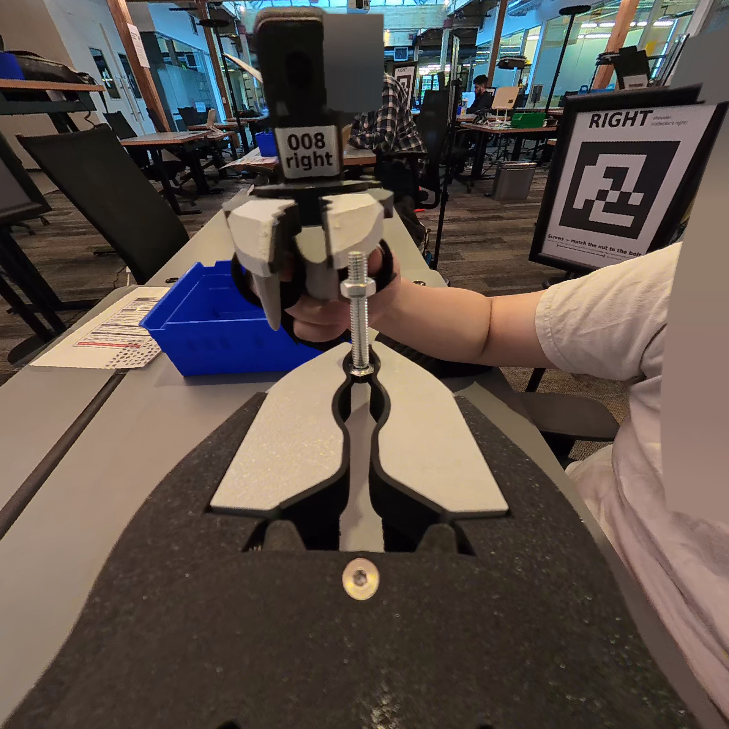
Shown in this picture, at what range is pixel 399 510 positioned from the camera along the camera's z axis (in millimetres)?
70

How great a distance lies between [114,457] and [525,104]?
6921mm

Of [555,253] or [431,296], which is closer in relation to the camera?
[431,296]

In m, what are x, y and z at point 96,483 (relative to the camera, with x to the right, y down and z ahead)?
(-0.296, 0.131, 0.338)

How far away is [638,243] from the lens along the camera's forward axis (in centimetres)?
57.8

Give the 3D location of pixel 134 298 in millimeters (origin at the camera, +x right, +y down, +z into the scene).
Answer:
(-500, -143, 664)

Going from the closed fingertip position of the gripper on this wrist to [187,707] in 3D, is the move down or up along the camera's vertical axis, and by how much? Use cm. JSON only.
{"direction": "down", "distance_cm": 5.0}

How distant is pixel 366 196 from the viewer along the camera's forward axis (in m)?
0.160

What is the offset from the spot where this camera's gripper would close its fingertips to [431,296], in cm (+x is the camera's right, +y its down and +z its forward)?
(8.0, -7.3, 21.8)

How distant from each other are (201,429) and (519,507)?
1.352ft

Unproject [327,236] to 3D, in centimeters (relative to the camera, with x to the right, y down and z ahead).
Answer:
(-1.3, -4.6, 11.1)

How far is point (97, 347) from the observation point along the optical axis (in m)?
0.531

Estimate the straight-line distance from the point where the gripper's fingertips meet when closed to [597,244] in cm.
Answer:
73.1

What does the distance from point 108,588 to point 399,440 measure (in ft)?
0.203

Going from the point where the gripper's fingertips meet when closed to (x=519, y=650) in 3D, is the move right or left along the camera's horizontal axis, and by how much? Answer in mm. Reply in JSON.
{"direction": "right", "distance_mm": 23}

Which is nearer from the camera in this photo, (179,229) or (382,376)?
(382,376)

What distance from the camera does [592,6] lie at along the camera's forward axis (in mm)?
4101

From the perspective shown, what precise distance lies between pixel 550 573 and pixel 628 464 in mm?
347

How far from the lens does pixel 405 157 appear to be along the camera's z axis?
75.12 inches

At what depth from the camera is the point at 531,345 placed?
0.356 metres

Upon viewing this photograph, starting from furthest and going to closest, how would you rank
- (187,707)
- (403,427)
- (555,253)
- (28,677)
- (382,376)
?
(555,253) > (28,677) > (382,376) > (403,427) > (187,707)

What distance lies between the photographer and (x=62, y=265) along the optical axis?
105.94 inches

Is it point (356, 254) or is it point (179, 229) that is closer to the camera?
point (356, 254)

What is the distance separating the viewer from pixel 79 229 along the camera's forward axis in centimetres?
350.3

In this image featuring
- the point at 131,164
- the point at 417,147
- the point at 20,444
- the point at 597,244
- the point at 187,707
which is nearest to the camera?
the point at 187,707

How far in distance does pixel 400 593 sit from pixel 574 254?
83.0 centimetres

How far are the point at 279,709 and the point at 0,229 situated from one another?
2.748 m
